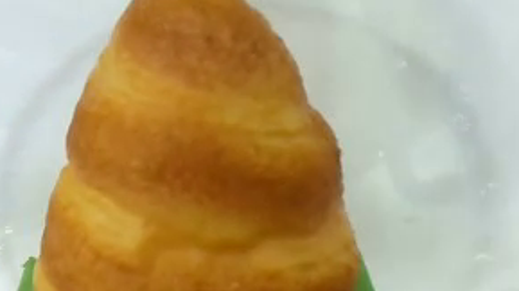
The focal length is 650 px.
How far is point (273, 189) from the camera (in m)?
0.099
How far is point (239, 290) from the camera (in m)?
0.098
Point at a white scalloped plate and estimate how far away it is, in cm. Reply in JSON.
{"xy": [487, 117], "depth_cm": 15.1}
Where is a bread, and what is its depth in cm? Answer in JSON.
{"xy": [191, 225], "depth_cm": 9.9}
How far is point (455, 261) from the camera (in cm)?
17.3
